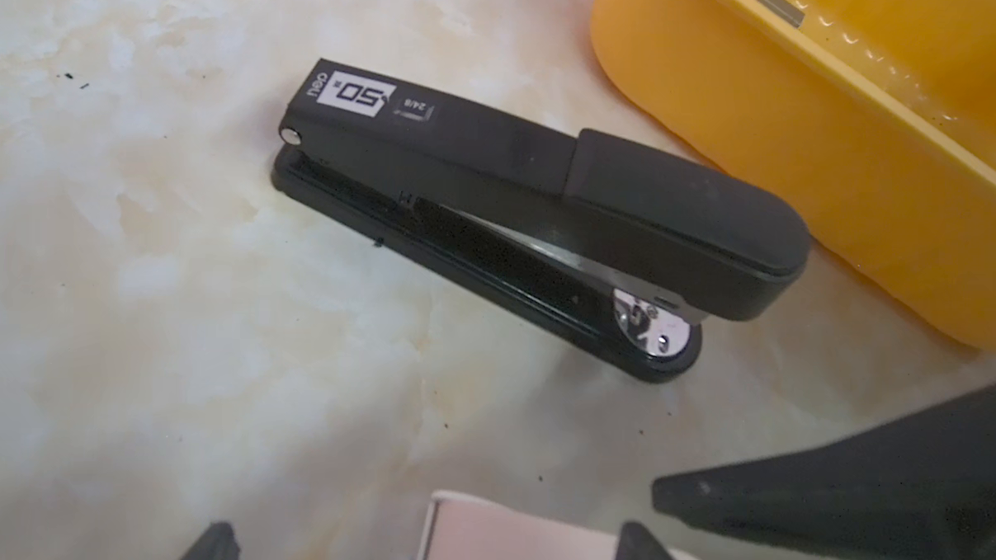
Q: the black stapler at pixel <535, 207> how wide
(A) 9 centimetres (B) 16 centimetres (C) 6 centimetres (D) 27 centimetres
A: C
Q: For my depth test, please say which of the yellow tray at pixel <767, 153> and the black stapler at pixel <535, 207> is the farther object.
(A) the black stapler (B) the yellow tray
A: B
Q: Tell me the actual length of the black stapler at pixel <535, 207>.
(A) 7 centimetres (B) 29 centimetres (C) 3 centimetres (D) 14 centimetres
A: D
Q: Give an estimate of the distance between the yellow tray at pixel <767, 153> and the black stapler at pixel <535, 207>.
(A) 5 centimetres (B) 26 centimetres (C) 3 centimetres (D) 12 centimetres
A: D
